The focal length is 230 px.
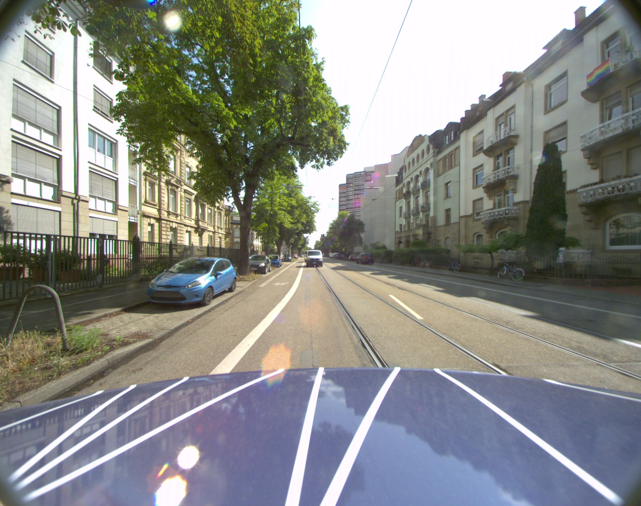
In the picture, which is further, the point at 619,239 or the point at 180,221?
the point at 180,221

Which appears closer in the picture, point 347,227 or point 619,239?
point 619,239

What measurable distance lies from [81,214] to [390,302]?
18627 mm

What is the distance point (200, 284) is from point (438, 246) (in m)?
26.0

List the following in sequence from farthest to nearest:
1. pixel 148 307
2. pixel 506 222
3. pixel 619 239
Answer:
pixel 506 222
pixel 619 239
pixel 148 307

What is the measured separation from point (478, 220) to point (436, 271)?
376 inches

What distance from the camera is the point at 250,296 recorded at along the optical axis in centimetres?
932

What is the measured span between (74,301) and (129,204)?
14.5 metres

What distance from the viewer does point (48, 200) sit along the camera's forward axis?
12210 millimetres

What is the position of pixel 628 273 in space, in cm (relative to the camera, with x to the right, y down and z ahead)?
(1702, 98, 1249)

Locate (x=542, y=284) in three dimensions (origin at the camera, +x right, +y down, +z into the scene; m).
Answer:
(11.25, 1.50, 11.46)

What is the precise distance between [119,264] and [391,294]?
456 inches

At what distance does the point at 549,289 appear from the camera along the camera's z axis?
10.5 metres

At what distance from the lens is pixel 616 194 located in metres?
12.9

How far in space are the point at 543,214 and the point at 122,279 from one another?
73.5ft

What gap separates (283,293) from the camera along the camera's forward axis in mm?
9471

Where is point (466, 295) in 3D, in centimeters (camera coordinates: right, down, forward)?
(581, 159, 903)

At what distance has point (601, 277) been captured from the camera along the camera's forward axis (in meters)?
11.8

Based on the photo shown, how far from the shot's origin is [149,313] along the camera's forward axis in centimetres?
642

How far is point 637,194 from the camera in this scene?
1221cm

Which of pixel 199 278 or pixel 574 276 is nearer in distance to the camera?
pixel 199 278

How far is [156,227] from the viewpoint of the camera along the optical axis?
68.1 feet

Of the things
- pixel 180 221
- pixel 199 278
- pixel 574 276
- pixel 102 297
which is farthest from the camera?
pixel 180 221
